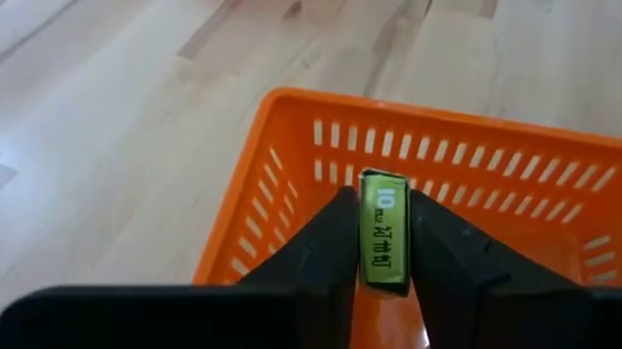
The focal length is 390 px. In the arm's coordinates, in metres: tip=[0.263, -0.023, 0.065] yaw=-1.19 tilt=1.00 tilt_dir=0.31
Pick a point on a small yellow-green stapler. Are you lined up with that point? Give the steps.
Small yellow-green stapler: at (382, 229)
Going straight down, the gripper lands at: (382, 205)
Gap right in the picture: about -0.003 m
Gap up in the picture: about -0.014 m
Picture right, in the arm's axes = (cos(yaw), sin(yaw)) = (cos(-1.19), sin(-1.19)) = (0.372, -0.928)
Picture up, in the arm's axes = (-sin(yaw), cos(yaw)) = (0.928, 0.372)
Move = gap right * picture right + gap up * picture up = -0.003 * (0.372, -0.928) + (-0.014) * (0.928, 0.372) = (-0.014, -0.002) m
Goal = tip + move = (0.263, -0.023) + (-0.014, -0.002) = (0.249, -0.025) m
Distance to move = sqrt((-0.014)^2 + (-0.002)^2) = 0.014 m
Lined up (within 0.02 m)? 0.014 < 0.02, so yes
